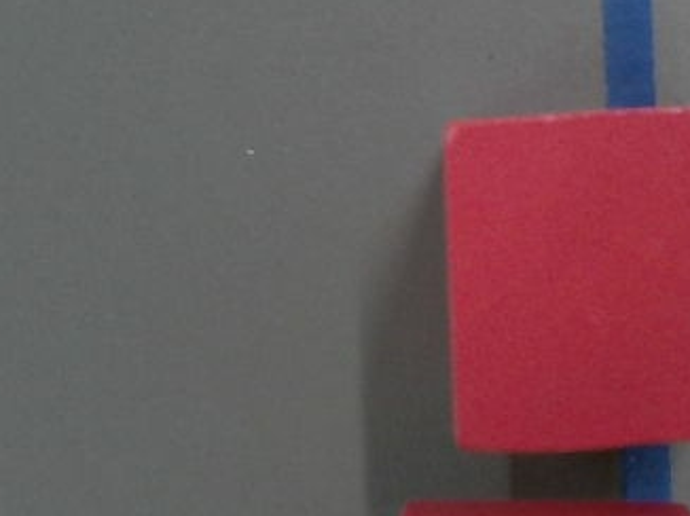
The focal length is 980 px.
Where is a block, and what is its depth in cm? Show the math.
Location: (616, 244)
Edge pixels: (609, 112), (623, 444)
Size in pixels = √((623 - 609)² + (444 - 112)²) = 332 px
Physical size ≈ 4.9 cm
Depth = focal length · physical size / size in pixels = 980 · 4.9 / 332 = 14.5 cm
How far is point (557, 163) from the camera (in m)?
0.146
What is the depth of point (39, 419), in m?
0.193
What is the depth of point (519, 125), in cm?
14.6
